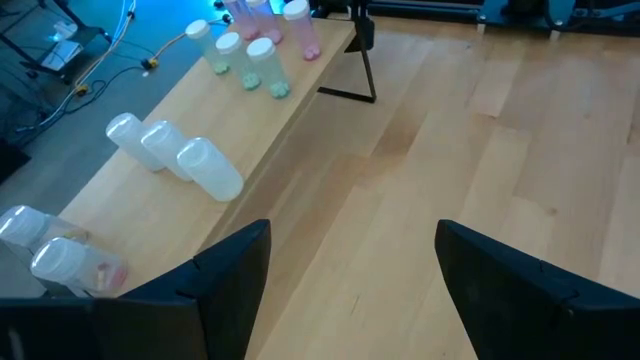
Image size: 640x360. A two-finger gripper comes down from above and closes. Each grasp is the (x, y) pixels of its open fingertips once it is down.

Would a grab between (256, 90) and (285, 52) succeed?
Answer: Yes

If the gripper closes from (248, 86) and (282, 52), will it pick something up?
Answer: Yes

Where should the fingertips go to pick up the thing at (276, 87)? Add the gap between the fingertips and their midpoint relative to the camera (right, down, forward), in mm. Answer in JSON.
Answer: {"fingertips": [[249, 81], [291, 60]], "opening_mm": 50, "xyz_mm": [-55, -120, 343]}

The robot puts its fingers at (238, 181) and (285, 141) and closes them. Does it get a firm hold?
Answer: No

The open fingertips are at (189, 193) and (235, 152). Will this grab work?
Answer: Yes

